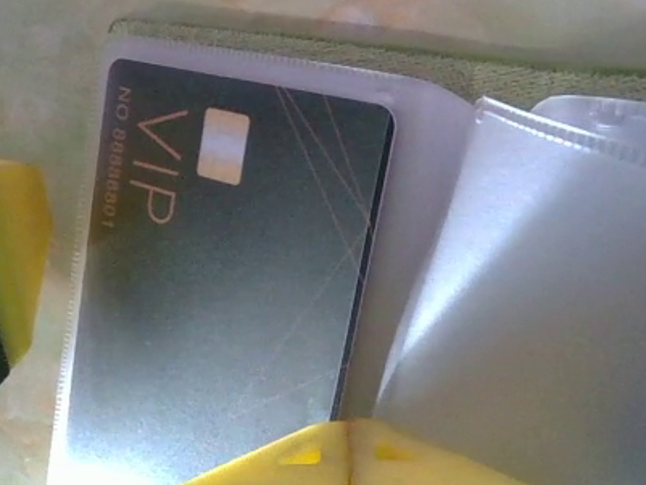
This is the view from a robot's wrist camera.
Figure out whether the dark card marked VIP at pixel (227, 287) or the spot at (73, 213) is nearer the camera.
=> dark card marked VIP at pixel (227, 287)
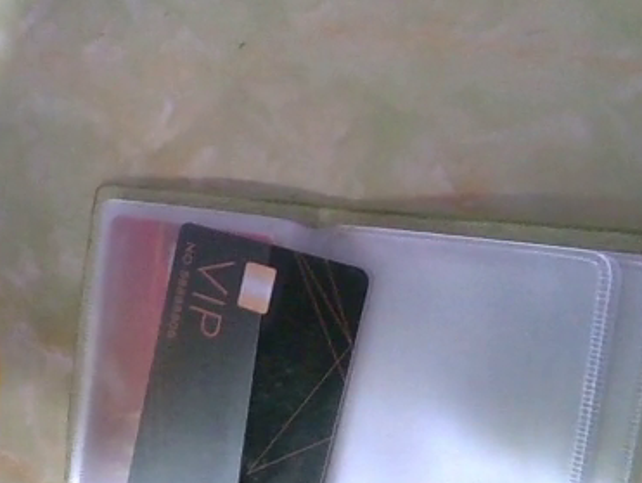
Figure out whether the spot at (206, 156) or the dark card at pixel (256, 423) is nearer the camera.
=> dark card at pixel (256, 423)
